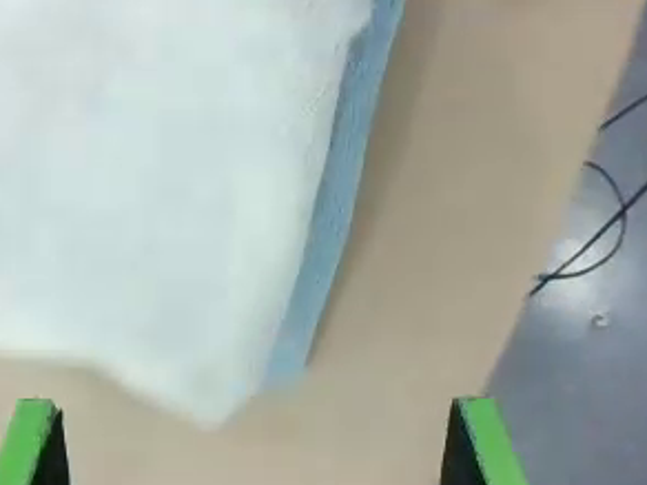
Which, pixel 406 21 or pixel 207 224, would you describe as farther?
pixel 406 21

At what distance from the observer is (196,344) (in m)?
0.280

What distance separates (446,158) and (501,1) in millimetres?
66

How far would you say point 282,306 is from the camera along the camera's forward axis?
277mm

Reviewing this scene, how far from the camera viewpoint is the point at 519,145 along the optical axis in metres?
0.313

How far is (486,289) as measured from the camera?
335mm

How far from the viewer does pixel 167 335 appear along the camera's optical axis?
0.281 m

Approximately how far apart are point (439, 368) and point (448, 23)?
148 millimetres

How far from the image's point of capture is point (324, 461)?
1.223 ft

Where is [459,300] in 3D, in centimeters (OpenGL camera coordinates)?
(5.8, -2.4, -33.8)

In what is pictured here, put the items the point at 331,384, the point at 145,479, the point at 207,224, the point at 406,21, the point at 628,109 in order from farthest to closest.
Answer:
the point at 628,109 > the point at 145,479 > the point at 331,384 > the point at 406,21 > the point at 207,224

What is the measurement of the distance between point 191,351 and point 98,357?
3.8 cm

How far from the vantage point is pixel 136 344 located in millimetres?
285

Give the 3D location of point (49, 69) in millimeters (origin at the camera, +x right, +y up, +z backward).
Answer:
(-99, 63, -276)

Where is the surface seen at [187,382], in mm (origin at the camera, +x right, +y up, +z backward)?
(-49, -51, -285)

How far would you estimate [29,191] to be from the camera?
284 mm

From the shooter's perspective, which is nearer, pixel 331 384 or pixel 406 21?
pixel 406 21

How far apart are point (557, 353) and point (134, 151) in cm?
114.0

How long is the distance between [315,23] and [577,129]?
125 millimetres

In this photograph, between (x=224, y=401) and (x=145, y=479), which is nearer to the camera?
(x=224, y=401)

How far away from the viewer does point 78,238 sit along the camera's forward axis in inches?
11.10

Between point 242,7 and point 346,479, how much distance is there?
230mm

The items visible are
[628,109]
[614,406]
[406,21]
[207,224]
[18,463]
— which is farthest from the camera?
[614,406]
